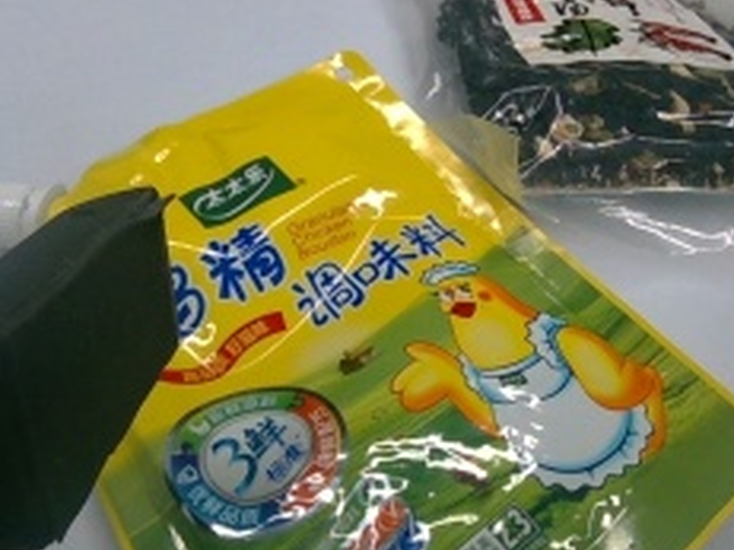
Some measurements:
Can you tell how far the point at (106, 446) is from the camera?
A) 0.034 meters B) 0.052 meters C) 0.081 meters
C
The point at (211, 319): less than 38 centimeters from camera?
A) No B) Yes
B
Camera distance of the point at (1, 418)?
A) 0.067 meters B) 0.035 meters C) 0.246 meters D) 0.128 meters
A
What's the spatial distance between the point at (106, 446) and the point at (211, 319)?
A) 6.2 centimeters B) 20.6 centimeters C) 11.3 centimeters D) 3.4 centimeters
C
